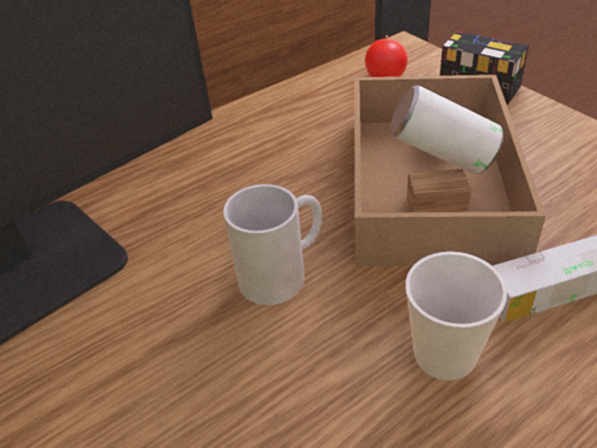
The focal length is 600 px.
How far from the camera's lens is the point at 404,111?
695 millimetres

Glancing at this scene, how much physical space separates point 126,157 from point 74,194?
0.132 metres

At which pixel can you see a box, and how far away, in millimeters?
(575,271), 602 millimeters

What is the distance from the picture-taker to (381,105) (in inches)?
34.47

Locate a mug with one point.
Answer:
[268,250]

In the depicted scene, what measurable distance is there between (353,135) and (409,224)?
0.279 meters

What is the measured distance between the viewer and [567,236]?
2.283 ft

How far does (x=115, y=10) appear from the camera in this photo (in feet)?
2.102

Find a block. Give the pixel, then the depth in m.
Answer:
(439, 191), 0.709 m

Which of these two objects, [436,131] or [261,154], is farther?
[261,154]

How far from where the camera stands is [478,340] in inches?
20.31

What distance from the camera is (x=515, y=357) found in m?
0.579

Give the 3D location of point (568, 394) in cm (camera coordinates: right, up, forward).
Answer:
(25.1, -15.8, 54.6)

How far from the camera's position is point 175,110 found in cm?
75.4

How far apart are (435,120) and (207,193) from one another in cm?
31.4

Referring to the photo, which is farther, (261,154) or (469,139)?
(261,154)

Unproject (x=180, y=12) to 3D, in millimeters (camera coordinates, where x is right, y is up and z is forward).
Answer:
(-134, 242, 696)

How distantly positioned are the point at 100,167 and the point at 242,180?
0.614ft

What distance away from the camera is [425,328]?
51.6 centimetres
